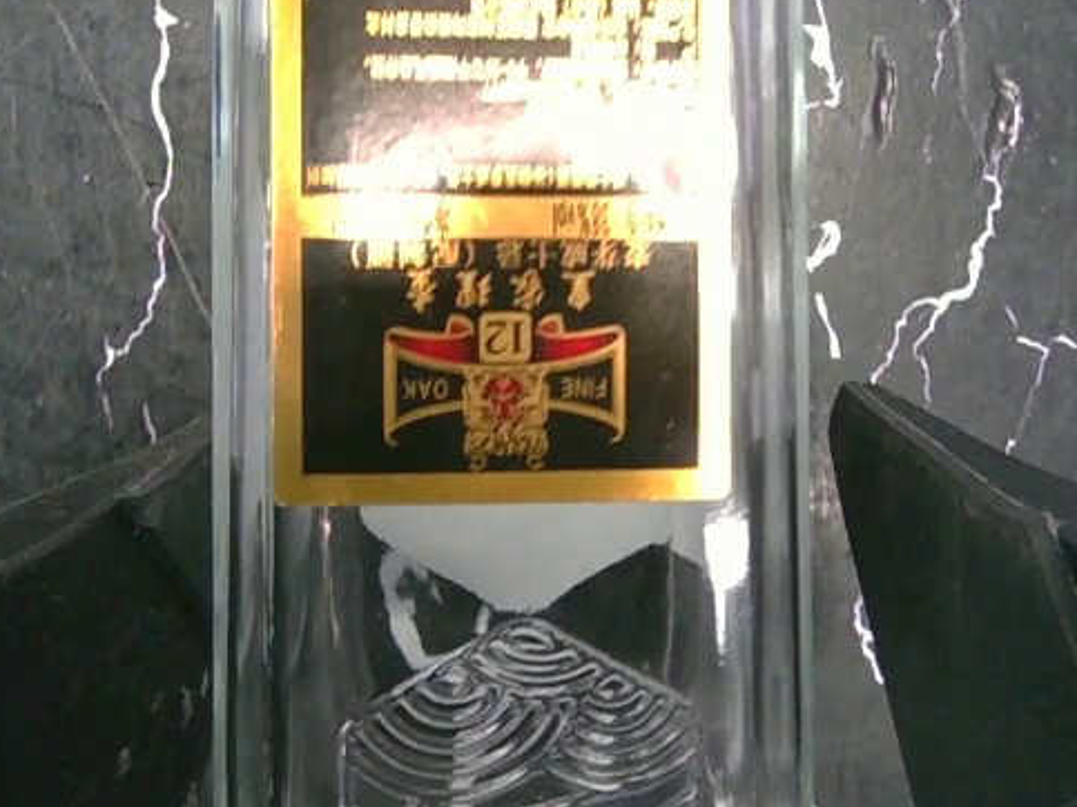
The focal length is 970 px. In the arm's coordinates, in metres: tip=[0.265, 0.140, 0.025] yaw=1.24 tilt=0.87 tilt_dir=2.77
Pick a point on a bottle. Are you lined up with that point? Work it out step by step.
Bottle: at (516, 206)
Where the gripper would land if lowered straight down: (566, 407)
Offset right in the picture ≈ -0.008 m
Offset up in the picture ≈ 0.030 m
Picture right, in the arm's axes = (cos(yaw), sin(yaw)) = (cos(1.24), sin(1.24)) = (0.325, 0.946)
Picture up, in the arm's axes = (-sin(yaw), cos(yaw)) = (-0.946, 0.325)
Move = offset right · picture right + offset up · picture up = -0.008 · (0.325, 0.946) + 0.030 · (-0.946, 0.325) = (-0.031, 0.002) m
Goal = tip + move = (0.265, 0.140) + (-0.031, 0.002) = (0.234, 0.142) m
Distance to move = √((-0.031)² + 0.002²) = 0.031 m
Lined up (within 0.02 m)? 0.031 ≥ 0.02, so no
